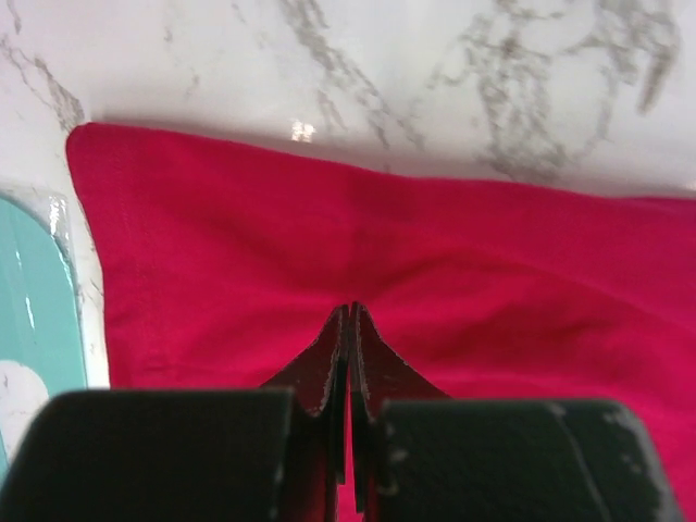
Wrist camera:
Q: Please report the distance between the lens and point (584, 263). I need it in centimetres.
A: Approximately 15.5 cm.
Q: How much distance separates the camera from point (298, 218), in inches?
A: Approximately 6.2 in.
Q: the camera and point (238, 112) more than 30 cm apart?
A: Nope.
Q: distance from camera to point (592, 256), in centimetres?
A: Approximately 15.4 cm.
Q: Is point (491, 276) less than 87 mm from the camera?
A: Nope.
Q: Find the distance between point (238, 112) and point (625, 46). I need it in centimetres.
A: Approximately 12.8 cm.
